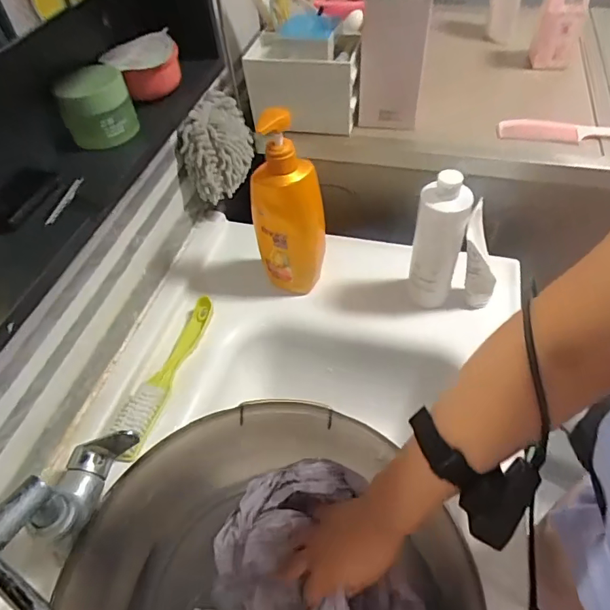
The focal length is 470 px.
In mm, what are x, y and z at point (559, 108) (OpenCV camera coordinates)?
(442, -341, 818)

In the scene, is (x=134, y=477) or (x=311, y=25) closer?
(x=134, y=477)

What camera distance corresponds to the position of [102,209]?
1.278 ft

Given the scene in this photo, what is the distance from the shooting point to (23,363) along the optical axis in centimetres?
45.6

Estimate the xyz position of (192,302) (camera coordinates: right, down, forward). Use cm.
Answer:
(-16.3, -0.4, 68.3)

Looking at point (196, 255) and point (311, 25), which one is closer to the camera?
point (311, 25)

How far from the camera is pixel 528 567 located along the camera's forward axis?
0.425 metres

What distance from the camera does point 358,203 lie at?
29.66 inches

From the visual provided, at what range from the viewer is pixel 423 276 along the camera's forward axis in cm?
60.6

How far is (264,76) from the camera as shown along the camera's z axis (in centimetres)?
65.9

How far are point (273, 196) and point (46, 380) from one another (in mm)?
313

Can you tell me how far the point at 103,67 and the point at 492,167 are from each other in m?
0.516

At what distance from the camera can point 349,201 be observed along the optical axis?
2.480 feet

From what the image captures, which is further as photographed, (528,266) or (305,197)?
(528,266)

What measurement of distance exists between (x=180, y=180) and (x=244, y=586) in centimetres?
53.3

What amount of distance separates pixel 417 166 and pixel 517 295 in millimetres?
239

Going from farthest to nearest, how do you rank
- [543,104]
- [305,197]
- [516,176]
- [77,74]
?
[543,104]
[516,176]
[305,197]
[77,74]

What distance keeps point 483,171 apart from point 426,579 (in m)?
0.526

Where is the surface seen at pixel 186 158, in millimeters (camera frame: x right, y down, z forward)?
(-166, -206, 658)

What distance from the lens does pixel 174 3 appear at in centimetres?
45.5

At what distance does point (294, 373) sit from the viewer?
652 mm

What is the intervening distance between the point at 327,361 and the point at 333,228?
243mm

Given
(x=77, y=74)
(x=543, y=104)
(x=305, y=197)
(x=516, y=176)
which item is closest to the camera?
(x=77, y=74)
